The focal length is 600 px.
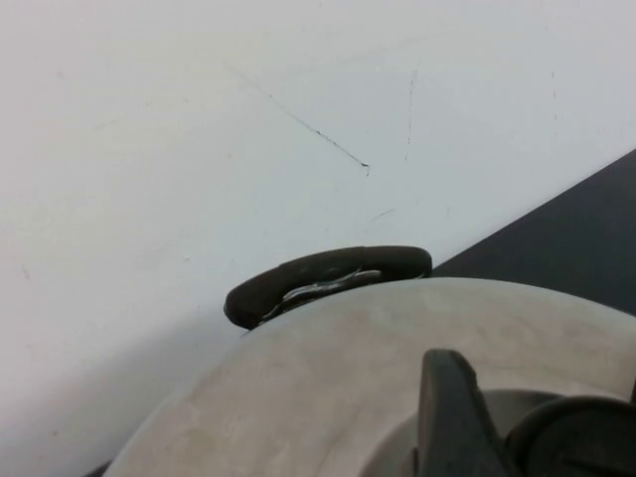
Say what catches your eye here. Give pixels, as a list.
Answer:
- lid [318, 398]
- knob [581, 437]

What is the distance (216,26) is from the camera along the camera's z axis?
1.064 feet

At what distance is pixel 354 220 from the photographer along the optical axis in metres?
0.431

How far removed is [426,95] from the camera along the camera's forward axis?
0.423 m

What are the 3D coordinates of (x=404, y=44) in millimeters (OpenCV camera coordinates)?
(59, -136, 396)

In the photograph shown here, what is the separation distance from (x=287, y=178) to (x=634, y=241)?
0.308m

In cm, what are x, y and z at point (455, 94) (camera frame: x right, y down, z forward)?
(10.2, -11.4, 43.8)

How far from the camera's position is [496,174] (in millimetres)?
500

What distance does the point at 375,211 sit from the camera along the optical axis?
43.9 cm

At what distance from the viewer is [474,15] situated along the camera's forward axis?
1.376 feet

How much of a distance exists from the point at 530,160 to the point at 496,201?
0.046m

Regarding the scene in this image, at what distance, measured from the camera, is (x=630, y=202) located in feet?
1.804

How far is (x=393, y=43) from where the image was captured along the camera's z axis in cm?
39.0
